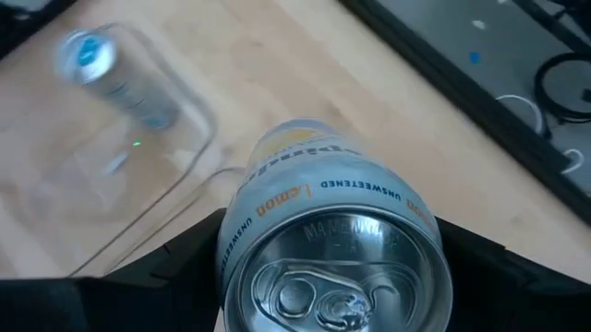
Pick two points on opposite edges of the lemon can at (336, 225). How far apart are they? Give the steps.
Actual size: about 5.8 cm
Endpoints: (222, 225), (437, 225)
Size in the image = 437 - 222 = 215 px
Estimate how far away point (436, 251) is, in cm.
7.3
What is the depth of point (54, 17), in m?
0.412
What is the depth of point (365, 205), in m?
0.071
